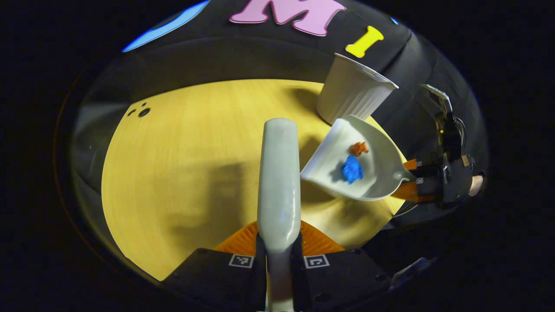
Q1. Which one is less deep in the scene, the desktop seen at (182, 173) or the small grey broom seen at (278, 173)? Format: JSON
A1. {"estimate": "small grey broom"}

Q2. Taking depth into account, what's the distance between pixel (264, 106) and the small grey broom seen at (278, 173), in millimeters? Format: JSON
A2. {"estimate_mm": 272}

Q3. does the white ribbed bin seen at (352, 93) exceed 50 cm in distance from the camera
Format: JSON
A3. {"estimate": false}

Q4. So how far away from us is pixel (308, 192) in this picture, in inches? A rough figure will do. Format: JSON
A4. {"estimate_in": 10}

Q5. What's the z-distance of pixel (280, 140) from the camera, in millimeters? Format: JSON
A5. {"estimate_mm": 139}

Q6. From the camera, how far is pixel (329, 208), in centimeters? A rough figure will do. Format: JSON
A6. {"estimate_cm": 24}

